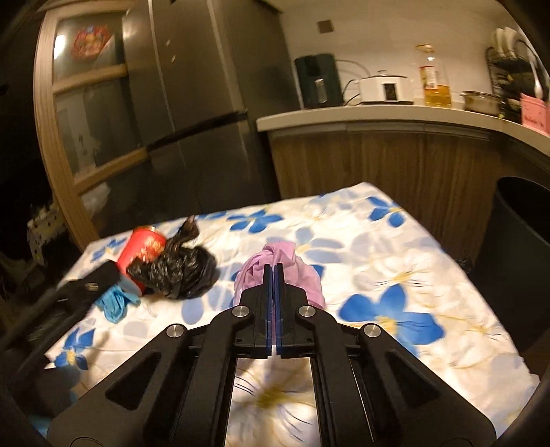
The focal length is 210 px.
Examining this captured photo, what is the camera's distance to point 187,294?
0.681 feet

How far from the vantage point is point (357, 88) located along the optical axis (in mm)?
884

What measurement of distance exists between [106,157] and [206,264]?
3.885 feet

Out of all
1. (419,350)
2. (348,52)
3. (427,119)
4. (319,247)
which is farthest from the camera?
(348,52)

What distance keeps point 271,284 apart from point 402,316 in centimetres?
13.1

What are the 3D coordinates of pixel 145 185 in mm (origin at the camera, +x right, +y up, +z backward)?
(-802, 211, -1138)

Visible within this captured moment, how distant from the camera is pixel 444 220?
62.6cm

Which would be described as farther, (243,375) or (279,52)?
(279,52)

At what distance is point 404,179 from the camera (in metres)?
0.64

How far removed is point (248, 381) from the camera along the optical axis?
0.395ft

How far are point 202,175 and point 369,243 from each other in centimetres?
81.2

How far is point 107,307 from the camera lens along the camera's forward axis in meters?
0.18

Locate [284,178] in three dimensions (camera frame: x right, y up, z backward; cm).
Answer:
(5.1, 17.1, -88.1)

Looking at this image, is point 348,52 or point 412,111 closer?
point 412,111

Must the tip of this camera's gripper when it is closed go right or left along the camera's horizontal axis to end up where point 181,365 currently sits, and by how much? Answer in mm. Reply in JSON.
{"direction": "left", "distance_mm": 33}

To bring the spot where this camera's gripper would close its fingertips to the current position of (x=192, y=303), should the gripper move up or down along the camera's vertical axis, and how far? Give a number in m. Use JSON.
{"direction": "down", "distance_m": 0.056}

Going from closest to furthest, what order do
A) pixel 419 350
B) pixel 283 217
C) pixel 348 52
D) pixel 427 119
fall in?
pixel 419 350 → pixel 283 217 → pixel 427 119 → pixel 348 52

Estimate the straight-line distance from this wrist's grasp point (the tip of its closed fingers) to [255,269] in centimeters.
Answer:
2.2

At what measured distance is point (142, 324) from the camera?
7.06 inches

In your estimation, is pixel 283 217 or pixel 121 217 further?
pixel 121 217

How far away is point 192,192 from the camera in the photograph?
0.99 m

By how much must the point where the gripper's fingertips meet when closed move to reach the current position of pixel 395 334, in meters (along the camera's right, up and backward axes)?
(0.100, -0.058, -0.002)

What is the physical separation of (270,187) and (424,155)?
0.63 m

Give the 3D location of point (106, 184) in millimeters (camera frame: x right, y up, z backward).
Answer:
(-938, 194, -893)

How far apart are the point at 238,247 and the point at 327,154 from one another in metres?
0.59

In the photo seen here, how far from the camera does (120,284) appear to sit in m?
0.21

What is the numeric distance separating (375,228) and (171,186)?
3.502ft
